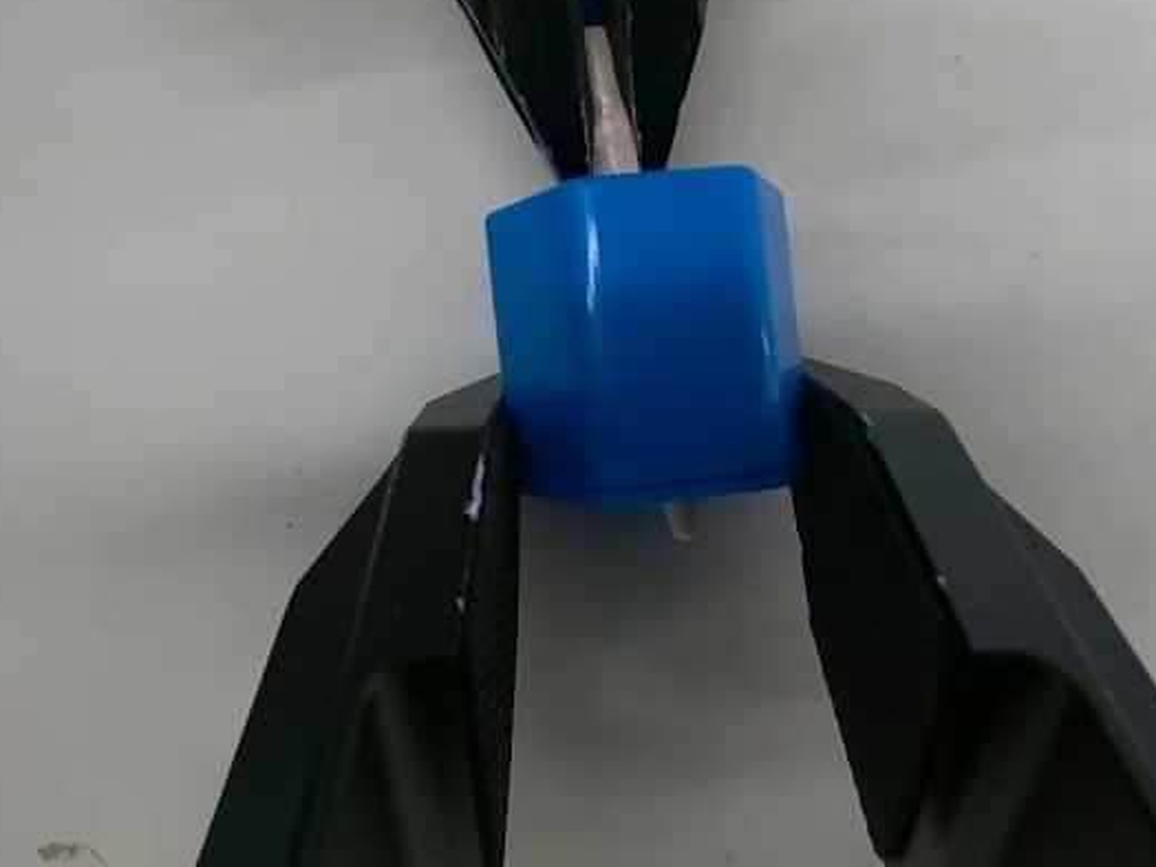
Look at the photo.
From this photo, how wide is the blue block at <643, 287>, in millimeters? 30 mm
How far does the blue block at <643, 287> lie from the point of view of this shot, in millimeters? 80 mm
